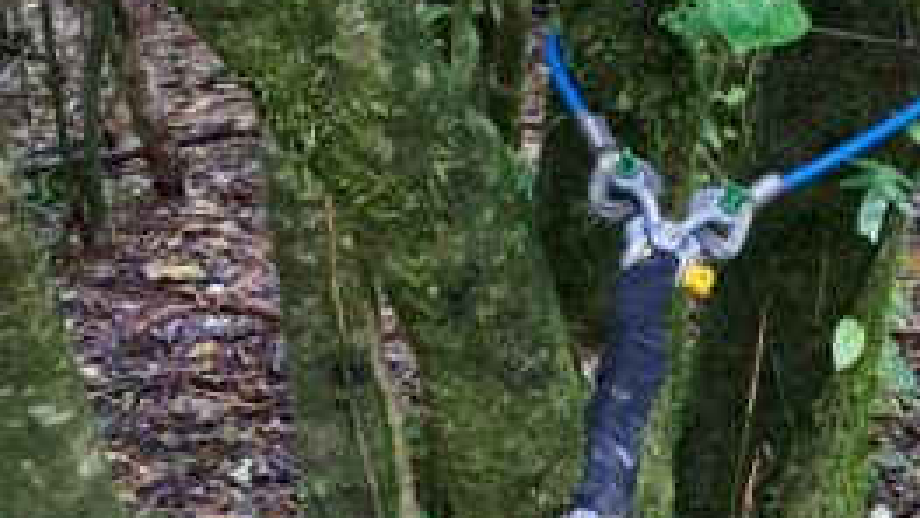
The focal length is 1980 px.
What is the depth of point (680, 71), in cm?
123.7
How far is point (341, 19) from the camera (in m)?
1.117
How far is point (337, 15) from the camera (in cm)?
111.6
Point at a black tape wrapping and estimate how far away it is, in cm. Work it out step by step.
Pixel: (627, 383)
Opposite edges: (599, 516), (652, 253)
Apparent span = √((652 − 599)² + (516 − 253)²) = 268 px
Real span ≈ 14.0 cm
Depth = focal length × real span / apparent span = 1980 × 14.0 / 268 = 103.4 cm
